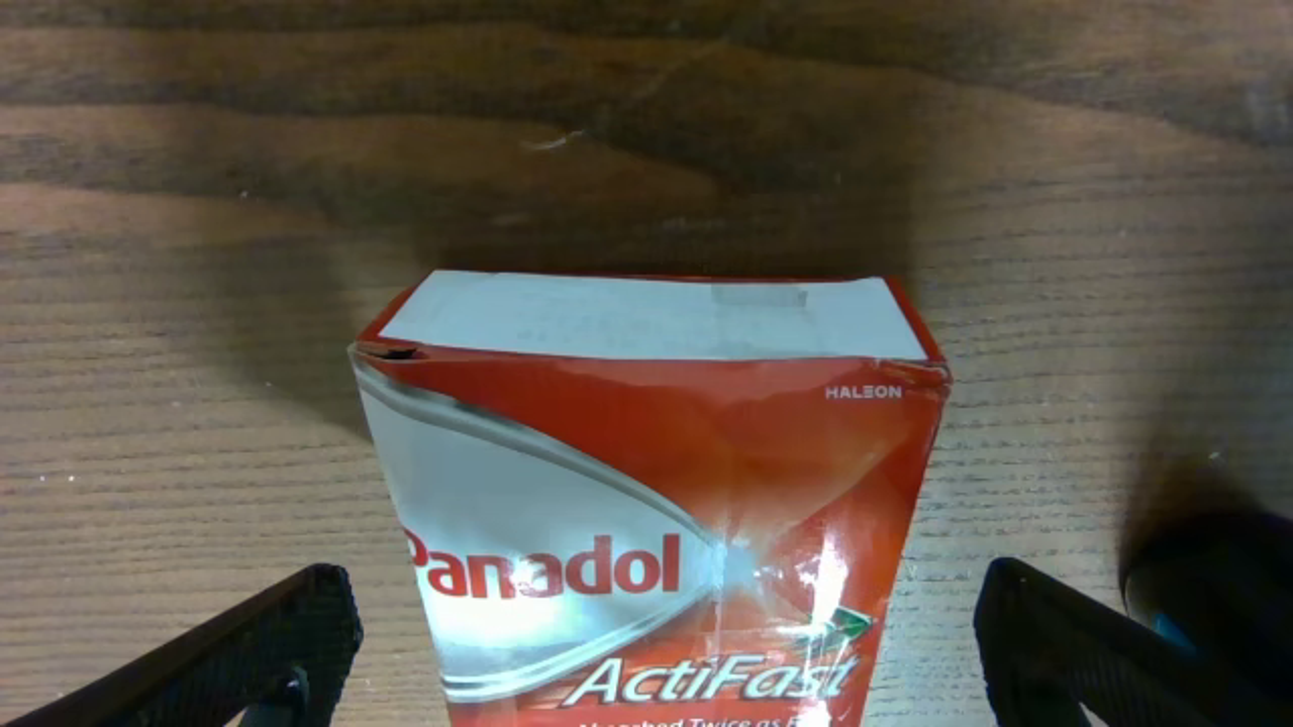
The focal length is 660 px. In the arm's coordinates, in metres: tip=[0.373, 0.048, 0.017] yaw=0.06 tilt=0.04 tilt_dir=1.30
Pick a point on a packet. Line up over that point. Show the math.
Packet: pixel (653, 437)
Going straight down, the gripper lands at: (645, 596)
Error right in the image ≈ 0.001 m
Error up in the image ≈ 0.031 m
Image right, in the arm's axes = (cos(yaw), sin(yaw)) = (cos(0.06), sin(0.06)) = (0.998, 0.060)
Image up, in the arm's axes = (-sin(yaw), cos(yaw)) = (-0.060, 0.998)
Move = error right × image right + error up × image up = 0.001 × (0.998, 0.060) + 0.031 × (-0.060, 0.998) = (-0.001, 0.031) m
Goal = tip + move = (0.373, 0.048) + (-0.001, 0.031) = (0.372, 0.079) m
Length of the move = √((-0.001)² + 0.031²) = 0.031 m
Lined up to begin with (within 0.02 m)? 0.031 ≥ 0.02, so no
